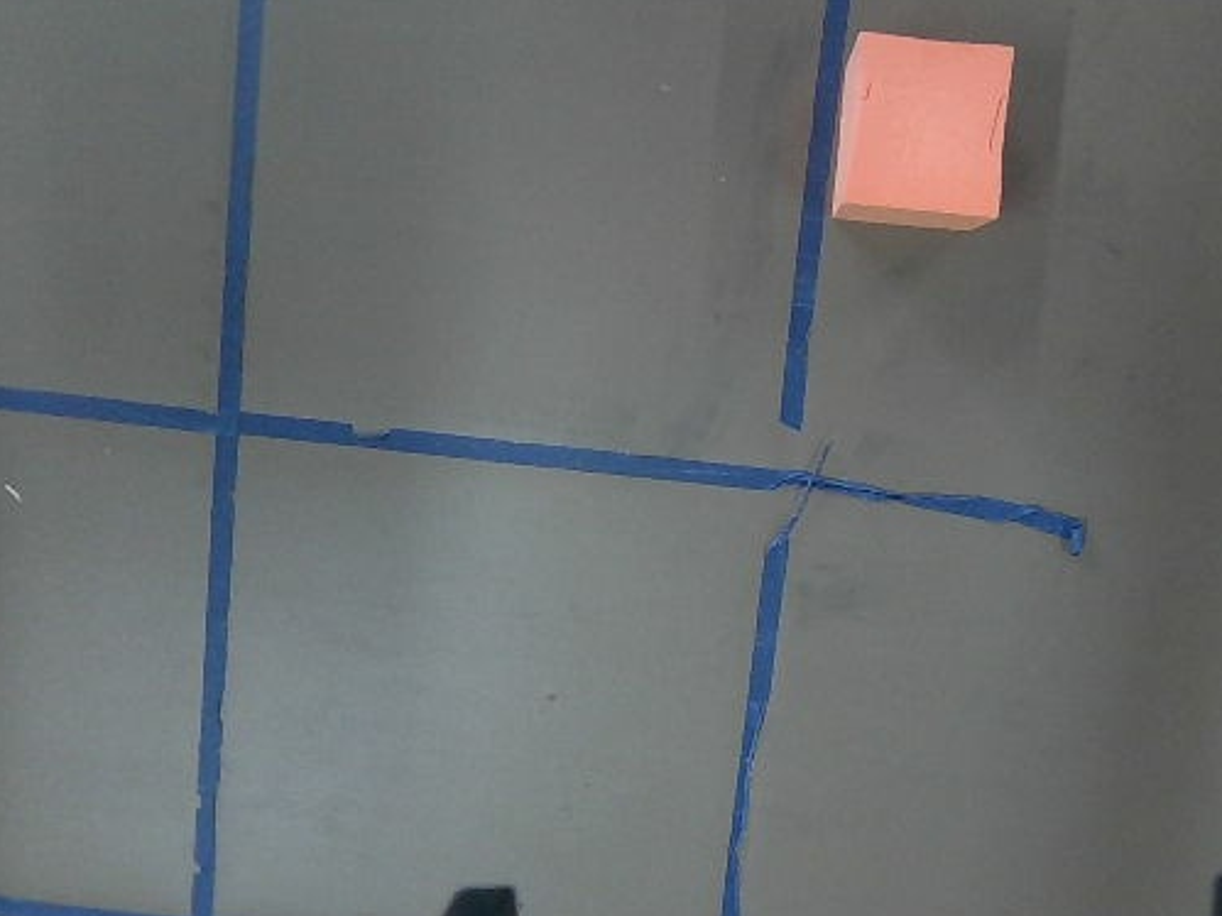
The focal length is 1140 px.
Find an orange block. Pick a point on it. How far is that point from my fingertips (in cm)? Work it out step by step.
Where the fingertips would meet: at (857, 904), depth ≈ 16.0 cm
Orange block: at (924, 104), depth ≈ 42.4 cm
Forward = object depth - fingertip depth = 42.4 - 16.0 = 26.4 cm
Right of the fingertips ≈ 4.4 cm
Down from the fingertips ≈ -20.3 cm
Straight-line distance = √(forward² + right² + down²) = √(26.4² + 4.4² + (-20.3)²) = 33.6 cm
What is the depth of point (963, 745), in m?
0.52
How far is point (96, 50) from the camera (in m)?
0.48
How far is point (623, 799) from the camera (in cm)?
52.5
